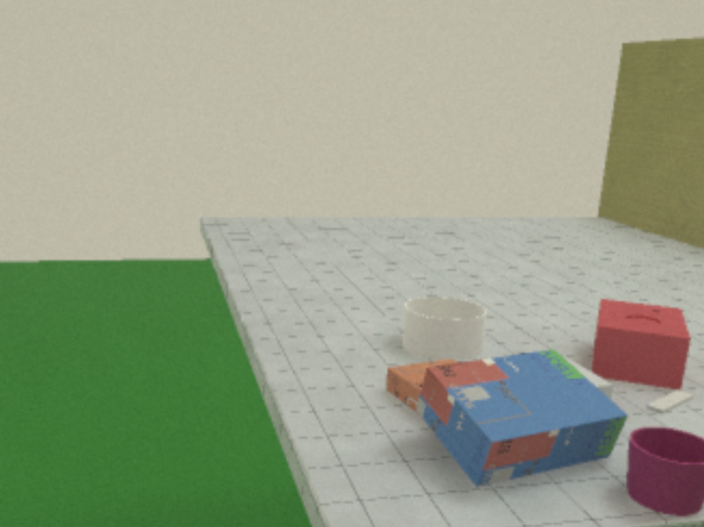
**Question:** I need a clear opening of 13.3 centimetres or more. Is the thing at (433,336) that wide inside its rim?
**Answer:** no

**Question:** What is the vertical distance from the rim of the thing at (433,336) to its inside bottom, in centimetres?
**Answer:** approximately 4.1 centimetres

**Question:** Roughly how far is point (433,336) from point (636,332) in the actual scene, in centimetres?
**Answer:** approximately 20.4 centimetres

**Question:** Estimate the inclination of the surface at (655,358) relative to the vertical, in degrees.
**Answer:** approximately 0 degrees

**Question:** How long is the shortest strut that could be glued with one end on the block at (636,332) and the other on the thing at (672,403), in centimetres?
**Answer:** approximately 1.2 centimetres

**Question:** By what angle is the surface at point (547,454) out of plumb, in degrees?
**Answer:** approximately 15 degrees

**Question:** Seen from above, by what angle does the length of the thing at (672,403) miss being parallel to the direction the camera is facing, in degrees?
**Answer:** approximately 47 degrees

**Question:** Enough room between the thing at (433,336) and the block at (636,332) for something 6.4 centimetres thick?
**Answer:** yes

